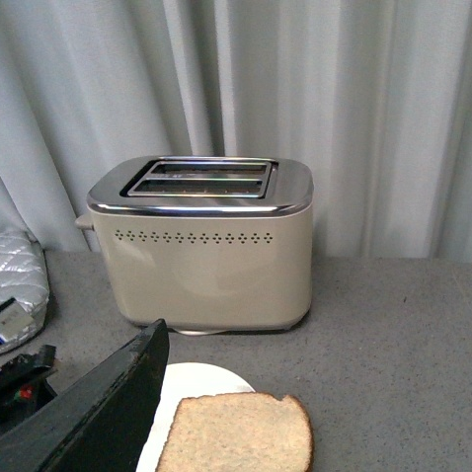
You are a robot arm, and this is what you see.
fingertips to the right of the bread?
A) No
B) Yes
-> B
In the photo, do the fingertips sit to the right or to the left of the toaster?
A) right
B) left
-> A
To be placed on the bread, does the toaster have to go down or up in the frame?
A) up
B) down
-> B
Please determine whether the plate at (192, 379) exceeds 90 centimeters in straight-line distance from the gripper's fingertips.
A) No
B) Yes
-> A
